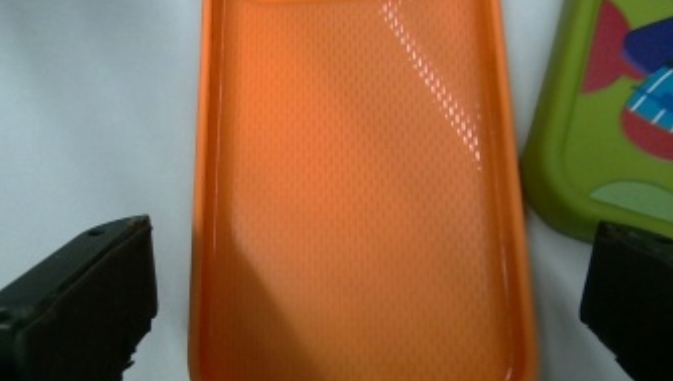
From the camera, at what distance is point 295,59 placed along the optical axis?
4.70 inches

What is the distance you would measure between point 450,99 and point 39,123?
113 mm

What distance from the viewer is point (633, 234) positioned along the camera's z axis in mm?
77

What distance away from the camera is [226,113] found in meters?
0.116

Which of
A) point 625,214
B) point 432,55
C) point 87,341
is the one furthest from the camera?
point 432,55

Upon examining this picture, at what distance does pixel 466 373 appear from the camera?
0.098 metres

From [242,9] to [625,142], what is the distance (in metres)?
0.103

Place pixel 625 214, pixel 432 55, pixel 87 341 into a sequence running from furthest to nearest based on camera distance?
pixel 432 55 > pixel 625 214 > pixel 87 341

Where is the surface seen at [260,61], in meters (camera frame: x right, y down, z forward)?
(-0.021, -0.035, 0.120)

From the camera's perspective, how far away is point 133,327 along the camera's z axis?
76mm

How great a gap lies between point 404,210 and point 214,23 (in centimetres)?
7.2

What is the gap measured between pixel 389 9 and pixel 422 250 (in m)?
0.067

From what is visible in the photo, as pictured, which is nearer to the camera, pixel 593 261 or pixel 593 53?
pixel 593 261

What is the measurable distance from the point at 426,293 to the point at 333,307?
0.022 meters

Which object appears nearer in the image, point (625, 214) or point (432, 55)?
point (625, 214)

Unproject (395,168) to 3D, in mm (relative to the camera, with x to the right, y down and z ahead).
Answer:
(15, -6, 111)

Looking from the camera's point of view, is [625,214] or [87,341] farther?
[625,214]

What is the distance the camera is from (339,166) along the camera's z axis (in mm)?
111

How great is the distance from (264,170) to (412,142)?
0.125ft

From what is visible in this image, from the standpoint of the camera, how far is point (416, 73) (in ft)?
0.383

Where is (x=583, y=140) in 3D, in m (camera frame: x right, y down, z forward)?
(0.057, -0.012, 0.102)

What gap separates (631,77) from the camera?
106mm

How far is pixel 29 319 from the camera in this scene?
0.053 meters
